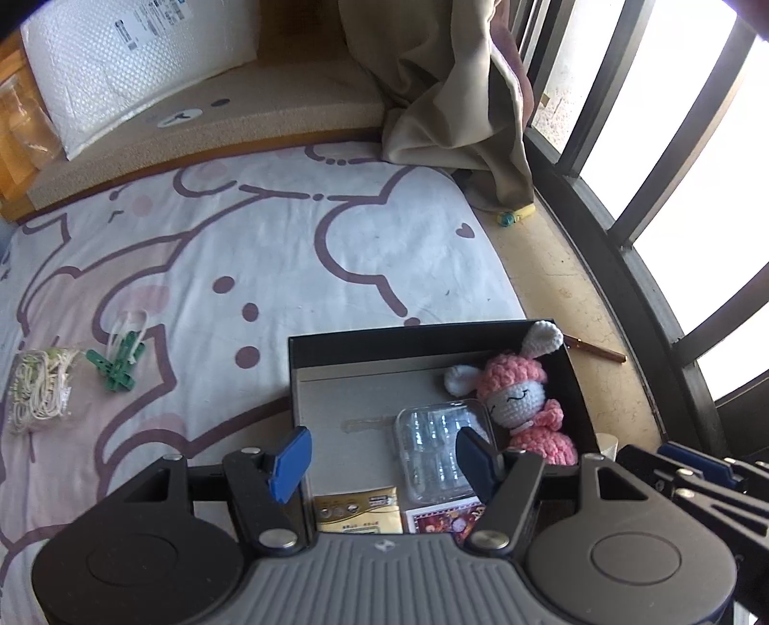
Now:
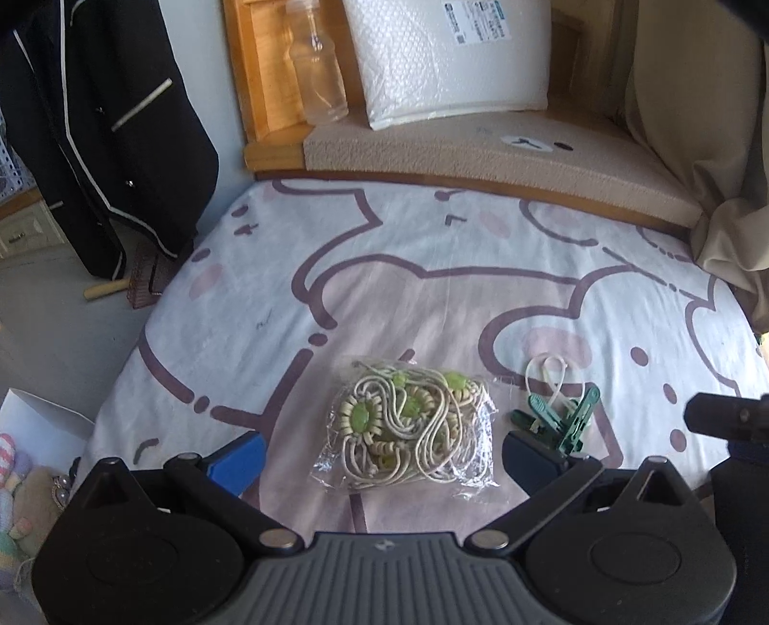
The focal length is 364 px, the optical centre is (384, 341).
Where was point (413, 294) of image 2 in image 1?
[67, 294]
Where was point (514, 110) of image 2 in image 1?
[210, 77]
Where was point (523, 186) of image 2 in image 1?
[175, 159]
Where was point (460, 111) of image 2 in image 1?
[144, 107]
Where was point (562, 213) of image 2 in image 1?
[213, 166]
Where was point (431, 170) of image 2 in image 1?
[102, 179]
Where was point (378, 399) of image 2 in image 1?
[23, 377]
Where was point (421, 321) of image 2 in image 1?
[67, 311]
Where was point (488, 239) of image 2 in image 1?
[128, 223]
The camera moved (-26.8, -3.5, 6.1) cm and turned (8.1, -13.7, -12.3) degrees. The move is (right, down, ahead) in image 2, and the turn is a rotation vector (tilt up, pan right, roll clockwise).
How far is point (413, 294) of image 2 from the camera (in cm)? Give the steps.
In image 1: (67, 294)
Lens distortion: too large to triangulate
Estimated depth ≈ 28.4 cm
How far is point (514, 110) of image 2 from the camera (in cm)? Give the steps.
In image 1: (210, 77)
Lens distortion: too large to triangulate
Estimated depth ≈ 41.5 cm
